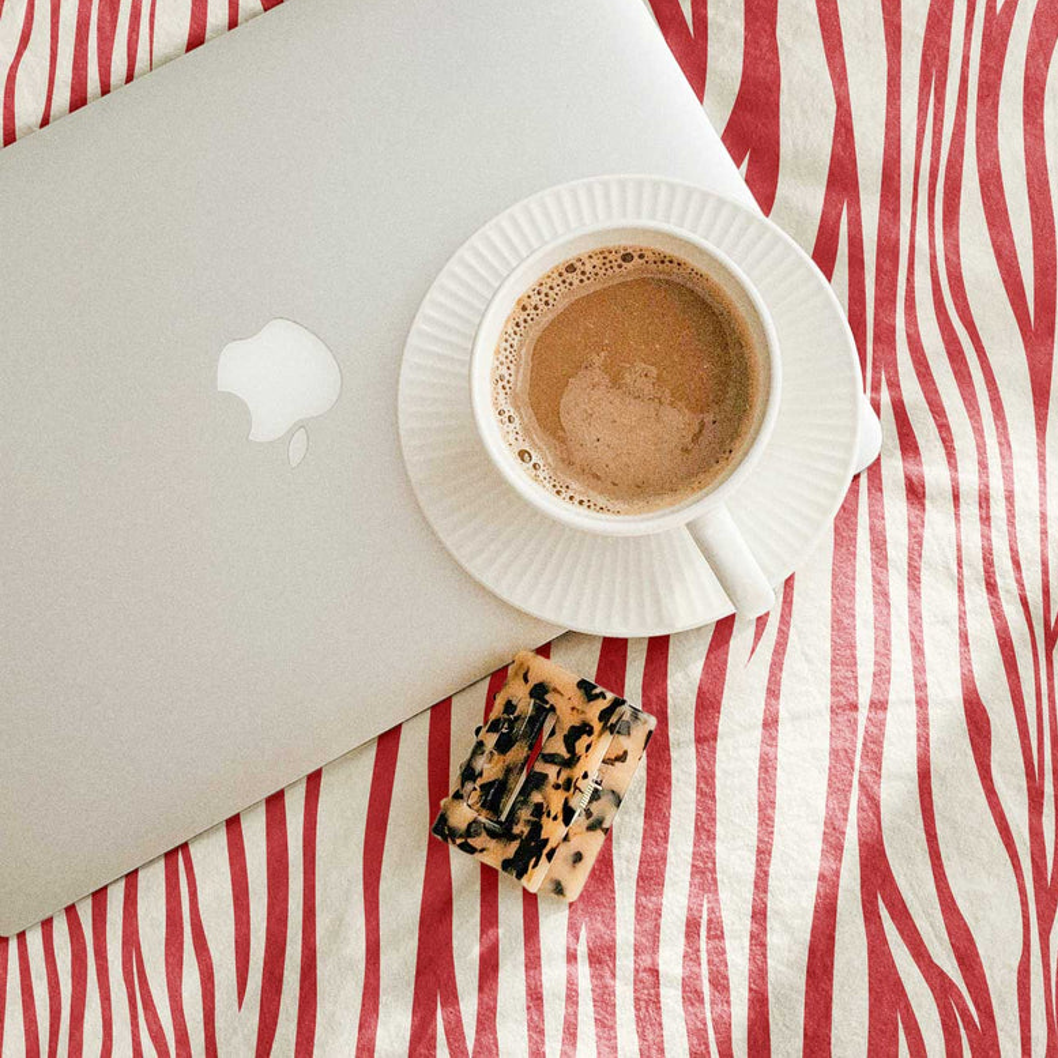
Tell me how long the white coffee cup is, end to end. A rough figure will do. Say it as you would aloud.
One hundred twenty-nine millimetres.
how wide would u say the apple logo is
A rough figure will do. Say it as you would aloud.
Forty-three millimetres.
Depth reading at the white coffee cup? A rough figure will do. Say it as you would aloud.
Five hundred twenty-eight millimetres.
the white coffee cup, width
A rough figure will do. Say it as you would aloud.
Ninety-two millimetres.
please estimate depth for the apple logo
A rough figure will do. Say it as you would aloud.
Five hundred seventy-one millimetres.
